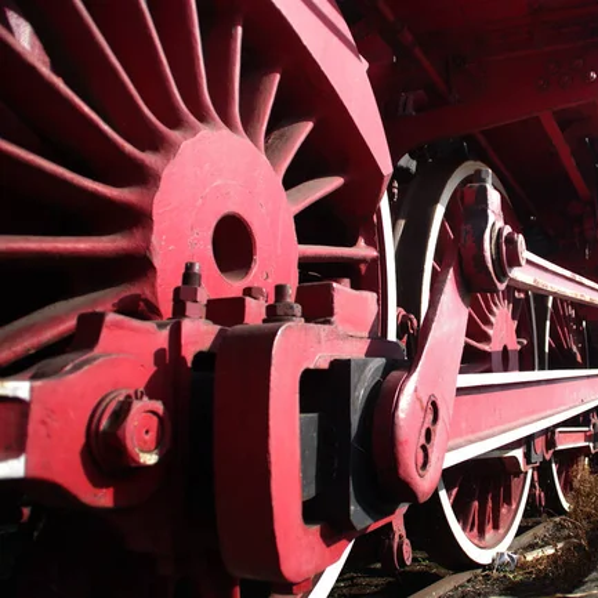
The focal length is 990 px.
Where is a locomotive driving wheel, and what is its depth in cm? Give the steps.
Position in the image: (489, 347)
Edges: (442, 167), (486, 562)
Size in pixels = sqrt((486 - 442)^2 + (562 - 167)^2) = 397 px
Physical size ≈ 150.0 cm
Depth = focal length * physical size / size in pixels = 990 * 150.0 / 397 = 374.1 cm
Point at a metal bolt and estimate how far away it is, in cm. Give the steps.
Position in the image: (129, 431)
Edges: (91, 449), (166, 413)
Size in pixels = sqrt((166 - 91)^2 + (449 - 413)^2) = 83 px
Physical size ≈ 15.0 cm
Depth = focal length * physical size / size in pixels = 990 * 15.0 / 83 = 178.9 cm
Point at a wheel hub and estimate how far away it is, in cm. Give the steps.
Position in the image: (221, 218)
Edges: (209, 131), (231, 294)
Size in pixels = sqrt((231 - 209)^2 + (294 - 131)^2) = 164 px
Physical size ≈ 36.7 cm
Depth = focal length * physical size / size in pixels = 990 * 36.7 / 164 = 221.5 cm
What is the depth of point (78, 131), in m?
2.028
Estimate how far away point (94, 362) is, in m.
1.780
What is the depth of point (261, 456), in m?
1.837
